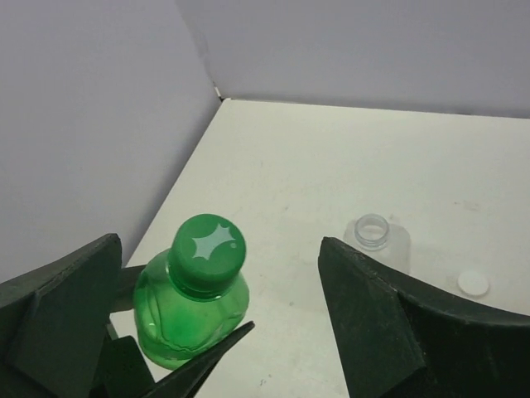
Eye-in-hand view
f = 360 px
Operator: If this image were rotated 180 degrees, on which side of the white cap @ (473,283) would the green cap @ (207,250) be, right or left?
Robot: right
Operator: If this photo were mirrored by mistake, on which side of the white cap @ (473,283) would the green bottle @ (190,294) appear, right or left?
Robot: right
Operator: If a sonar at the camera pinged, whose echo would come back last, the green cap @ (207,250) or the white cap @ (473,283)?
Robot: the white cap
